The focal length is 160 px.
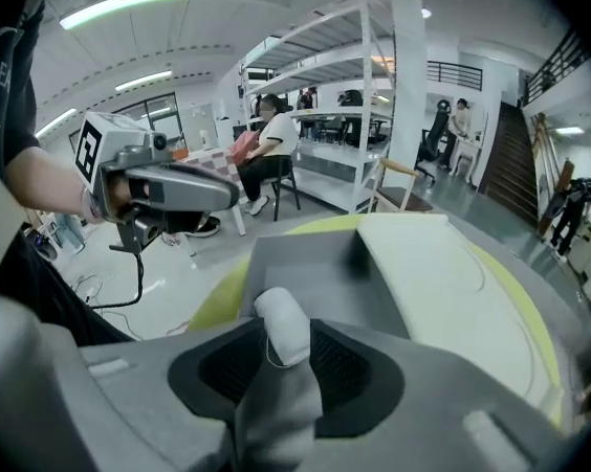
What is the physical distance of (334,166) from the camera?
212.6cm

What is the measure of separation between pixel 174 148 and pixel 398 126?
583.8 cm

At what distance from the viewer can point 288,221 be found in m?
1.62

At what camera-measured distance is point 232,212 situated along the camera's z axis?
1786mm

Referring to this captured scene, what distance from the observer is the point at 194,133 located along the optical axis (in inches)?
142.22

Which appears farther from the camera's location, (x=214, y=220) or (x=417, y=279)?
(x=214, y=220)

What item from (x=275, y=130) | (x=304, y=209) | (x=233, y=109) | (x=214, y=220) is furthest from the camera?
(x=233, y=109)

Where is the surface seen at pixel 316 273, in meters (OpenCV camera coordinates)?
(0.028, 0.049, 0.200)

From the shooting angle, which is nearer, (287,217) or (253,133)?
(287,217)

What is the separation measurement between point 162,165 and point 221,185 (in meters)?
0.09

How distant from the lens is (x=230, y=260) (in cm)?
123.7

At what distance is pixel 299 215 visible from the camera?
1.71m

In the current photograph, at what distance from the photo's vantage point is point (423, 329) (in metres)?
0.08

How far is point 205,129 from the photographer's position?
374.1 cm

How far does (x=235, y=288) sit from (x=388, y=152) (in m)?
1.76

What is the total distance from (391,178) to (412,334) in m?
1.77

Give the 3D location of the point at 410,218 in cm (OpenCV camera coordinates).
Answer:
(14.4, -2.3, 17.6)

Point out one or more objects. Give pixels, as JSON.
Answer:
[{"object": "roll", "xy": [283, 322]}]
